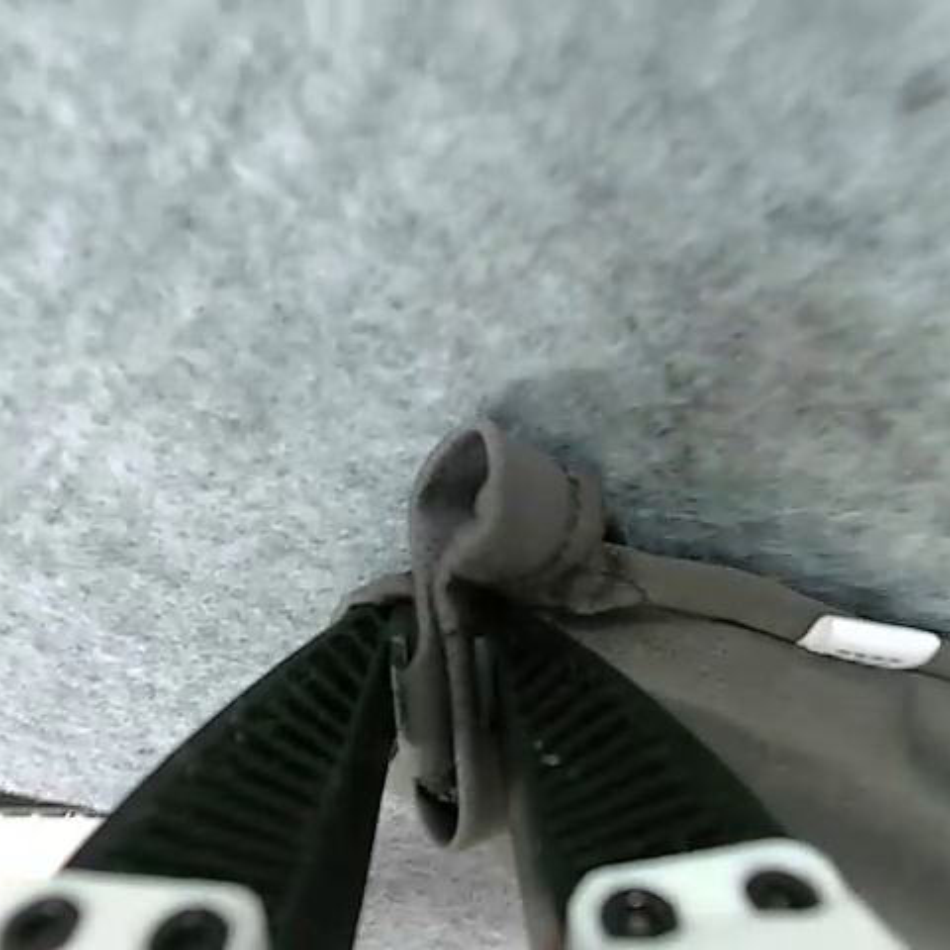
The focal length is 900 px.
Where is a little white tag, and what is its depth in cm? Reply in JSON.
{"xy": [869, 642], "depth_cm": 12.7}
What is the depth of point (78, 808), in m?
0.25
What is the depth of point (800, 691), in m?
0.13
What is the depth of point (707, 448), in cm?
11.8
